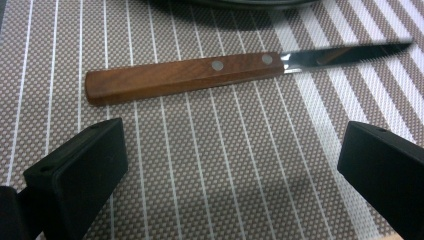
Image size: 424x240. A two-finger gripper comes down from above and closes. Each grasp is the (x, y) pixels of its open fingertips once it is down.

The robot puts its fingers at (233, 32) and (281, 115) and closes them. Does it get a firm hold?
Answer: Yes

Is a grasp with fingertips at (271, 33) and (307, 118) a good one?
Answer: No

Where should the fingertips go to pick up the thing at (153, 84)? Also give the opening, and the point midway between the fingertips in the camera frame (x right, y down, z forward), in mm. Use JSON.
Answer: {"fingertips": [[184, 52], [198, 111]], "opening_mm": 36, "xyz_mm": [-11, -21, 114]}

